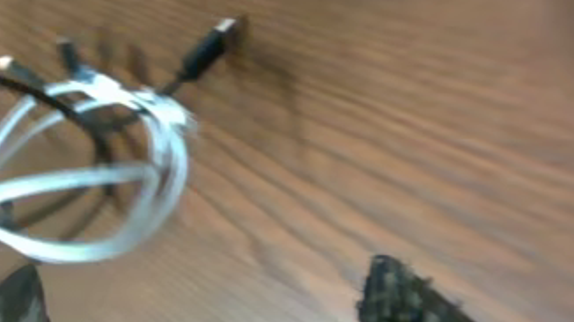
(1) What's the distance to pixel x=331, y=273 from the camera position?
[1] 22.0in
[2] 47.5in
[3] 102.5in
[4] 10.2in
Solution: [4] 10.2in
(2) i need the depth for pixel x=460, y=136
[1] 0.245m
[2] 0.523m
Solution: [1] 0.245m
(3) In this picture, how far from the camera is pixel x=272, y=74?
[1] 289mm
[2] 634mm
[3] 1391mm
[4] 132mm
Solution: [1] 289mm
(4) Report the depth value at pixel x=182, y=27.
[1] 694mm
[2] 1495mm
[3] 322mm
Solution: [3] 322mm
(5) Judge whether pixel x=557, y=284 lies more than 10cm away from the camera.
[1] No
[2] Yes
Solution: [2] Yes
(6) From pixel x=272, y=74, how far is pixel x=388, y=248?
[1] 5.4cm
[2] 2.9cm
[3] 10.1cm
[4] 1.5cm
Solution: [3] 10.1cm
